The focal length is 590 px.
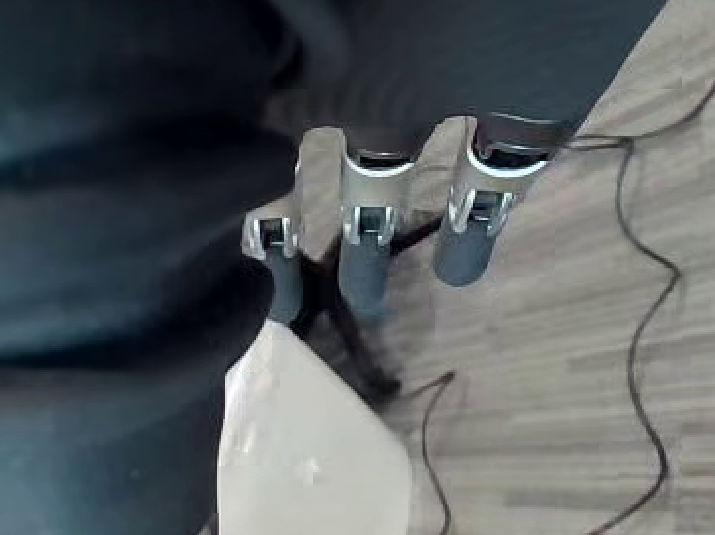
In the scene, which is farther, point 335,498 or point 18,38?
point 335,498

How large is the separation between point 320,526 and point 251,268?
817mm

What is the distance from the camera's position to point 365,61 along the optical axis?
70 millimetres

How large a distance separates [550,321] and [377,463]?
0.340 metres

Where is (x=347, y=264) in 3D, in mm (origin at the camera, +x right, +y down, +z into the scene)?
(-3, 0, 180)

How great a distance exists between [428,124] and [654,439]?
778 mm

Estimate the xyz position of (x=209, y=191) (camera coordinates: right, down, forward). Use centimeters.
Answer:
(-1.4, -0.7, 5.5)

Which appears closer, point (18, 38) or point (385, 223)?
point (18, 38)

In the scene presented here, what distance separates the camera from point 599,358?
0.847 metres

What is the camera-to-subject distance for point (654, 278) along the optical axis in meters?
0.857

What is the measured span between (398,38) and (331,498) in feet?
2.766

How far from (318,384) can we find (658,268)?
491mm

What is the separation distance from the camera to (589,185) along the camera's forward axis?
1.025 m

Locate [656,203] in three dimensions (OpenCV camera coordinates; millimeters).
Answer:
(424, -86, 921)

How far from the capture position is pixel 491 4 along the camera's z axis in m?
0.069

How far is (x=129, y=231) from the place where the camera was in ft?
0.165

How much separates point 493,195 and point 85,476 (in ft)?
0.366

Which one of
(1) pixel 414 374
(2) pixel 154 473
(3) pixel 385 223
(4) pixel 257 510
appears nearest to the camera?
(2) pixel 154 473

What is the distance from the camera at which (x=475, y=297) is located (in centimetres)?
105.5

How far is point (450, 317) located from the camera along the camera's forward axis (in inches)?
42.05

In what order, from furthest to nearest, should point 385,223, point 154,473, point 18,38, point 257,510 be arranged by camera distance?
1. point 257,510
2. point 385,223
3. point 154,473
4. point 18,38

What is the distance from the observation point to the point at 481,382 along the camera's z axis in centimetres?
94.8
